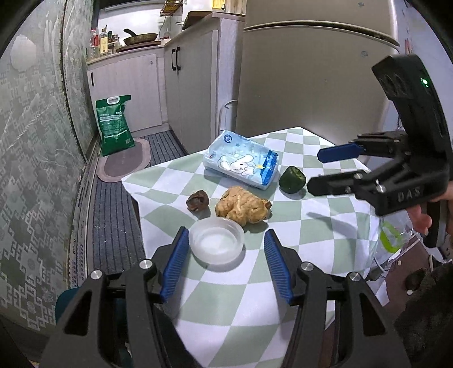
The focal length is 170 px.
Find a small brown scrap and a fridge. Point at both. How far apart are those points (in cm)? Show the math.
Small brown scrap: pixel (197, 200), depth ≈ 15.6 cm
Fridge: pixel (311, 85), depth ≈ 25.2 cm
Gap across the image ≈ 27.3 cm
Depth gap = 25.2 - 15.6 = 9.6 cm
Straight-line distance = sqrt(gap across the image^2 + depth gap^2) = sqrt(27.3^2 + 9.6^2) = 28.9 cm
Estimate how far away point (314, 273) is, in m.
0.07
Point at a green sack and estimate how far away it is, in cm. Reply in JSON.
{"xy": [113, 124], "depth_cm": 99.1}
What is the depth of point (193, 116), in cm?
70.7
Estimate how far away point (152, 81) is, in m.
1.03
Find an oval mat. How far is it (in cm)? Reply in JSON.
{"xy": [124, 164], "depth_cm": 97.6}
